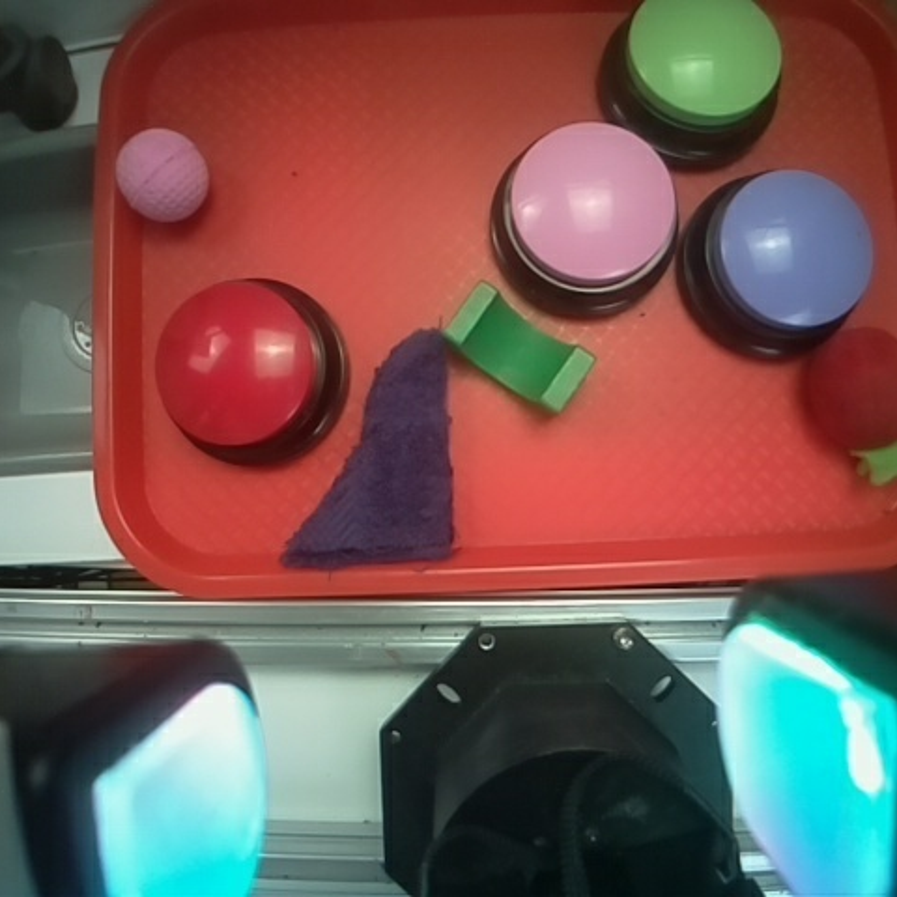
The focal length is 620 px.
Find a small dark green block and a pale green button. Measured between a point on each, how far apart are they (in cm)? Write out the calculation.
Small dark green block: pixel (518, 348), depth: about 27.9 cm
Pale green button: pixel (699, 66), depth: about 26.6 cm
Offset across the image: about 15.0 cm
Depth offset = 27.9 - 26.6 = 1.3 cm
Straight-line distance = sqrt(offset across the image^2 + depth offset^2) = sqrt(15.0^2 + 1.3^2) = 15.1 cm
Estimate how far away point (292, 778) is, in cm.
27.9
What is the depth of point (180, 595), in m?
0.281
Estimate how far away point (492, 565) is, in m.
0.277
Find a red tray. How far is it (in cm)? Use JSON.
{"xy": [361, 111], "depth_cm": 29.3}
